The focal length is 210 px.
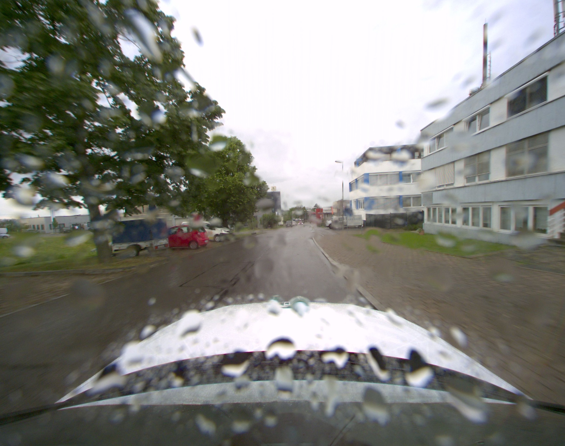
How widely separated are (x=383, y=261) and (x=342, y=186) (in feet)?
48.5

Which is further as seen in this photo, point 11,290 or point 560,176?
point 560,176

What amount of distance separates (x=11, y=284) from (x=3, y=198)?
491 cm

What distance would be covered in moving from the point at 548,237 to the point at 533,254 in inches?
52.1

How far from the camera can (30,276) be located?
6.71 meters

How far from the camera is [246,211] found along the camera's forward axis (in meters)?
19.7

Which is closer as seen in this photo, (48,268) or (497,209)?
(48,268)

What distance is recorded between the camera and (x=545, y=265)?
513cm

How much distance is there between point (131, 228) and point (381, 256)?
37.5ft

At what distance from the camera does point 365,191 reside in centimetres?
2893

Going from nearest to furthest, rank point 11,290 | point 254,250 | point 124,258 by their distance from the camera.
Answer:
point 11,290
point 124,258
point 254,250

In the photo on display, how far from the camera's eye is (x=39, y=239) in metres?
44.4

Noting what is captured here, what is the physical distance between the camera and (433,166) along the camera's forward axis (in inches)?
748

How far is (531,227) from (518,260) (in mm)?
8400

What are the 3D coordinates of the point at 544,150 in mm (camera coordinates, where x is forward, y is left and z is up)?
(10248, -12493, 3421)

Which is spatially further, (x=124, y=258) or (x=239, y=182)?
(x=239, y=182)

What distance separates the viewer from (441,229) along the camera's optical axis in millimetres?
18371

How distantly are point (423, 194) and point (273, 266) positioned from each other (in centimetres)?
1988

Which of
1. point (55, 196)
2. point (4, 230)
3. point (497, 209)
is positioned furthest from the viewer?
point (4, 230)

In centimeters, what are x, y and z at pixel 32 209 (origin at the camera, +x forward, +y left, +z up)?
(732, 879, 43)

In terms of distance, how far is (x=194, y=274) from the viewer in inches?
253

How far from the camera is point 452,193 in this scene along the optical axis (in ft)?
54.7

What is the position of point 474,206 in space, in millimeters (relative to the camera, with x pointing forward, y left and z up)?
(14722, -13123, 1074)
